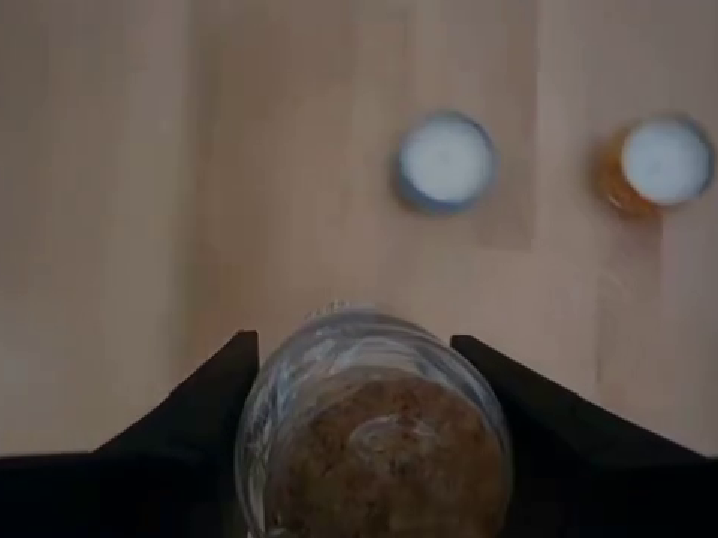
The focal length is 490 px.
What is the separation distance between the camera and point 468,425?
73 millimetres

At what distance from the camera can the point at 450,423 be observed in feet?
0.239

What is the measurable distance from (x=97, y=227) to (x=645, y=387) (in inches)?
15.26

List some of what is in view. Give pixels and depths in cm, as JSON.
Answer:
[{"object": "tan jar", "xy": [371, 435], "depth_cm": 7.1}]

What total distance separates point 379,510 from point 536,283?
0.944ft

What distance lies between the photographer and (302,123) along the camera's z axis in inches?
13.19

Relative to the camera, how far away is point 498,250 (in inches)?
13.15

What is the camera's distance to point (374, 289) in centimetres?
33.0

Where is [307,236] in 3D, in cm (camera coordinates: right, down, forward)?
(-3.6, -2.2, 33.0)

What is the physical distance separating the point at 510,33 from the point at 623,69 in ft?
0.260

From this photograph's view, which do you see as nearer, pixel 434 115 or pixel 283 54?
pixel 434 115

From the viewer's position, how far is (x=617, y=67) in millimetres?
343

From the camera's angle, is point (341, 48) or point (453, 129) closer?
point (453, 129)

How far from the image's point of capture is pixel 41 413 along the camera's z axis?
1.041 feet

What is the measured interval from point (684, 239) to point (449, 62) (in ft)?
0.648

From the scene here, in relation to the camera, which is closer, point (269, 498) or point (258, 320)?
point (269, 498)

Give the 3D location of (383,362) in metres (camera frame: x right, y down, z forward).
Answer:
(0.004, 0.015, 0.076)

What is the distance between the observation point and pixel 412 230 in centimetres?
33.3
